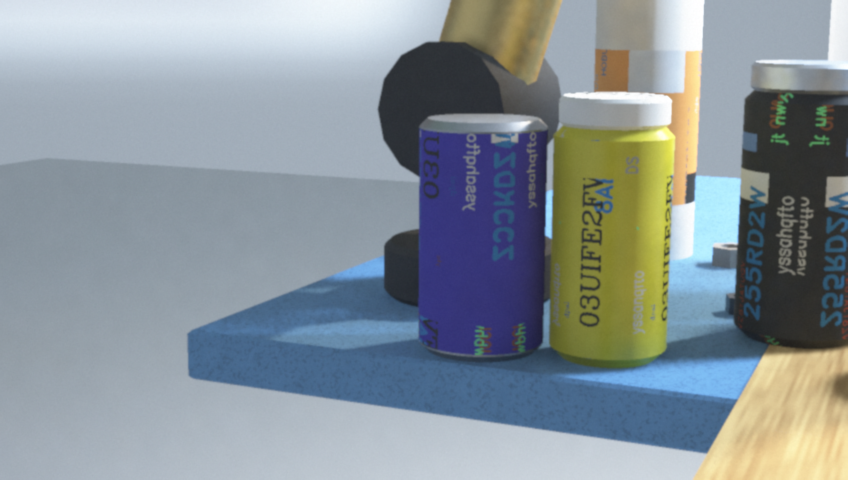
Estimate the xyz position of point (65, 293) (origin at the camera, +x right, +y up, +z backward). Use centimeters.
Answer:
(-99.7, -14.9, -350.6)

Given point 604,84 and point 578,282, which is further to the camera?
point 604,84

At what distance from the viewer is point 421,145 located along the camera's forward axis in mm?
644

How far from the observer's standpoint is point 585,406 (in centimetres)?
61.4

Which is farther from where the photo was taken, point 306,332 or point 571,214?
point 306,332

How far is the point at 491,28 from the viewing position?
73.3 centimetres

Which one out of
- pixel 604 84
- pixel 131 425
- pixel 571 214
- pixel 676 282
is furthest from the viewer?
pixel 131 425

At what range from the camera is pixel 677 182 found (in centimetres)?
90.2

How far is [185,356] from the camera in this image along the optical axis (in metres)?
2.87

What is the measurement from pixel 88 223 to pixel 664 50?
403.2 cm

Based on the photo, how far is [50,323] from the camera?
3.17 meters

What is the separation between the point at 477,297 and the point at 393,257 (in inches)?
5.74

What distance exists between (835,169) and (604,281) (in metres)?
0.14

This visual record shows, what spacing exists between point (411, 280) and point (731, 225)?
1.333ft

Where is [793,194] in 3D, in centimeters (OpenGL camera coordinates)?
(19.0, 2.3, -64.9)

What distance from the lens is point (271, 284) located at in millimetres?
3635

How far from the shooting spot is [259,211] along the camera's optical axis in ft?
16.27
